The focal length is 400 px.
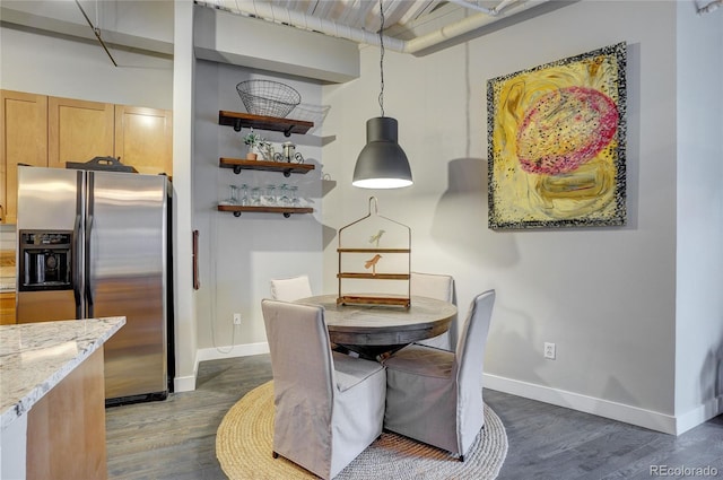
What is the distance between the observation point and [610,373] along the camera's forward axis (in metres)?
2.63

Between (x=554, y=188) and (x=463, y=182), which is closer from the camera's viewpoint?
(x=554, y=188)

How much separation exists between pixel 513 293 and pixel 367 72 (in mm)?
2631

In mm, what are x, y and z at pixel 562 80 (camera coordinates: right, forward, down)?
(1404, 2777, -1115)

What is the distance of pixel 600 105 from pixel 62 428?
3.21 m

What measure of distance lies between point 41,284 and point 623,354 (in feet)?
12.8

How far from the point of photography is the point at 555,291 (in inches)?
113

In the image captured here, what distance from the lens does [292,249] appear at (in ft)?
14.4

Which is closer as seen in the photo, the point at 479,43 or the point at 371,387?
the point at 371,387

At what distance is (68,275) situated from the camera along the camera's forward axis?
8.95ft

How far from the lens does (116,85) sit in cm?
364

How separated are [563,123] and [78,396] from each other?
3.07 m

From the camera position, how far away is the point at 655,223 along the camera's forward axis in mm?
2445

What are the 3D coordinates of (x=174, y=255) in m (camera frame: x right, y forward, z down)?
(-1.48, 3.13, 0.12)

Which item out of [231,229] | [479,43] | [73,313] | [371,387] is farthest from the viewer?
[231,229]

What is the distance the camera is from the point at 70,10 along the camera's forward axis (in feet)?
10.3

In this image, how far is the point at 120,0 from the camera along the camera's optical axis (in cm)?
329

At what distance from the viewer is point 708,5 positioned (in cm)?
244

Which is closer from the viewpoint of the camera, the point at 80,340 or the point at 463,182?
the point at 80,340

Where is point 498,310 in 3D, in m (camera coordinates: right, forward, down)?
(1.09, 3.15, 0.56)

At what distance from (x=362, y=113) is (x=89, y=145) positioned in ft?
8.06

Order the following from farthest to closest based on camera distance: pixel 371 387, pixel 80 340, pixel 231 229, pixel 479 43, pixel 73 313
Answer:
pixel 231 229, pixel 479 43, pixel 73 313, pixel 371 387, pixel 80 340

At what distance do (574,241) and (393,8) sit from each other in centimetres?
245
